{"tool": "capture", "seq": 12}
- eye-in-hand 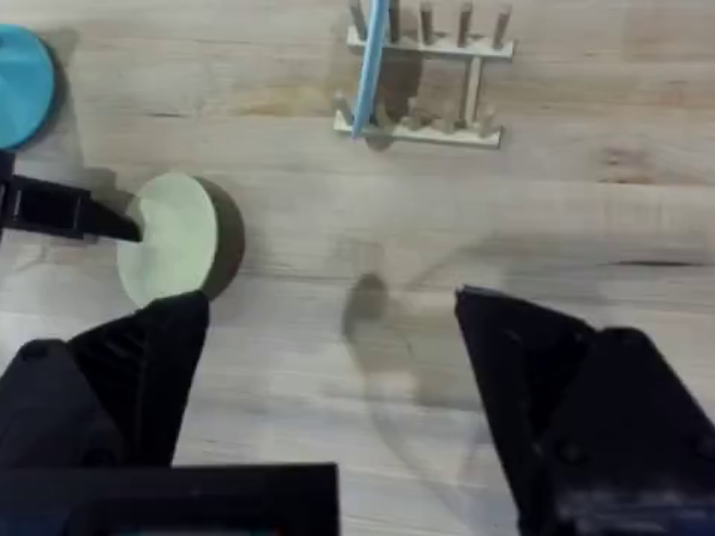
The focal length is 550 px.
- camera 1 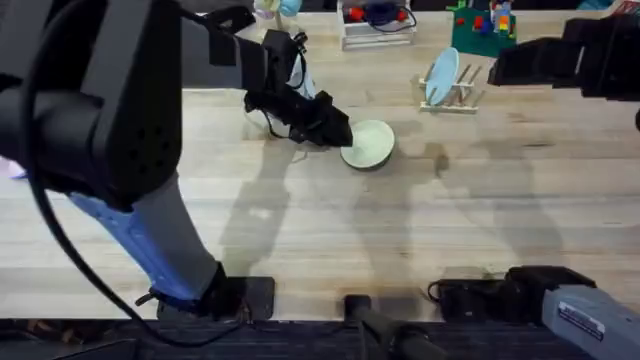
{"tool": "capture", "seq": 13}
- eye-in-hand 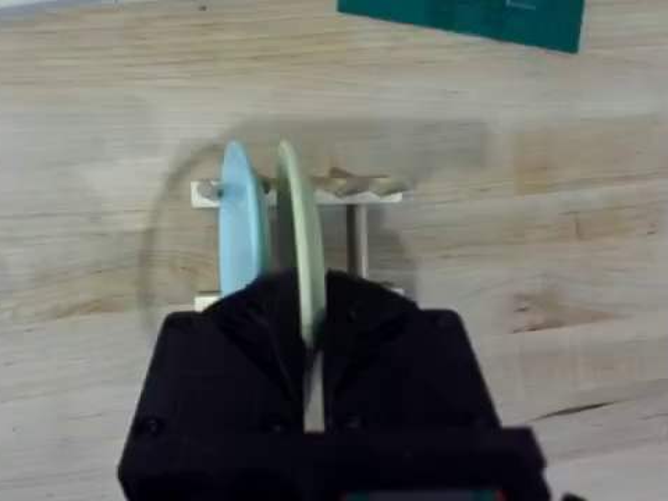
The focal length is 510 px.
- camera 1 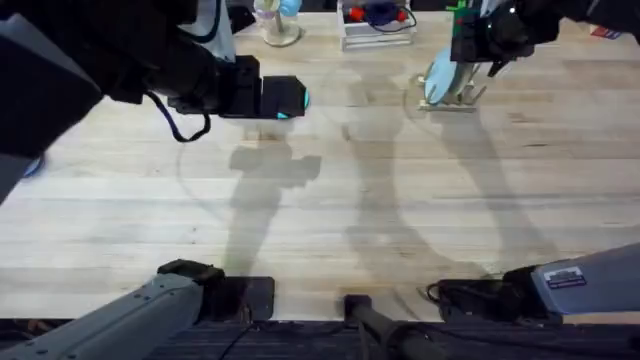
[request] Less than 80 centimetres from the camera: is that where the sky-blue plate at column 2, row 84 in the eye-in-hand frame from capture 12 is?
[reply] yes
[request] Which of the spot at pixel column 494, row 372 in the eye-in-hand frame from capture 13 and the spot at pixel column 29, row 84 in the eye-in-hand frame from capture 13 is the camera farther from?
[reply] the spot at pixel column 494, row 372 in the eye-in-hand frame from capture 13
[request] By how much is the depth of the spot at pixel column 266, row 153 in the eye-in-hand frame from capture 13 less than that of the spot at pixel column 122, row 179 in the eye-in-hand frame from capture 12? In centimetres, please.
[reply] 15.5 centimetres
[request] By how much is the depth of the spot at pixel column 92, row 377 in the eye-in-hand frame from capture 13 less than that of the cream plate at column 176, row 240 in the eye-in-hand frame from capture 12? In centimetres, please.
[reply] 12.9 centimetres
